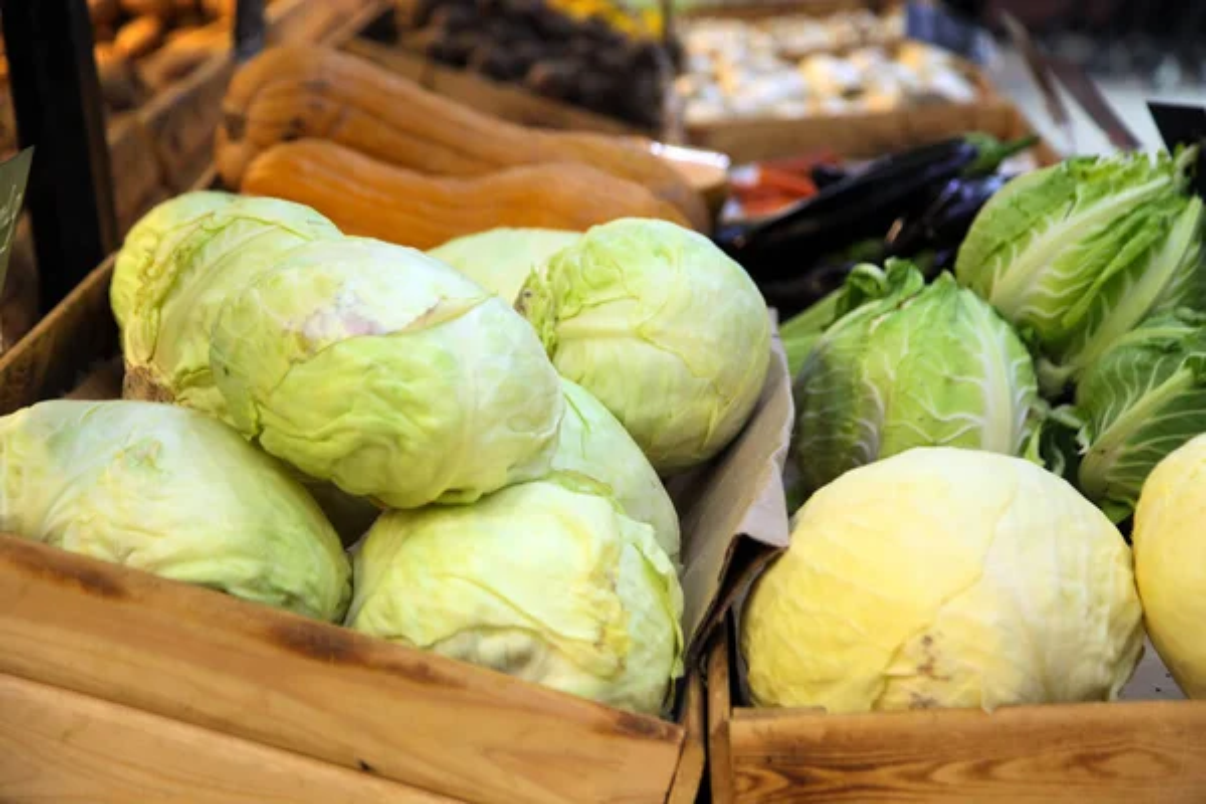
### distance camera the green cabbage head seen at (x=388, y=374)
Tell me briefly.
The distance from the camera to the green cabbage head seen at (x=388, y=374) is 93.5cm.

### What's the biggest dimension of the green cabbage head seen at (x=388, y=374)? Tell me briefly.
The object referred to as the green cabbage head seen at (x=388, y=374) is roughly 18.6cm long.

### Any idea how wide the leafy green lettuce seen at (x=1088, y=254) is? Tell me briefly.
The width across the leafy green lettuce seen at (x=1088, y=254) works out to 12.9cm.

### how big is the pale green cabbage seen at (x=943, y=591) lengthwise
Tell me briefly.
End to end, the pale green cabbage seen at (x=943, y=591) spans about 21.4cm.

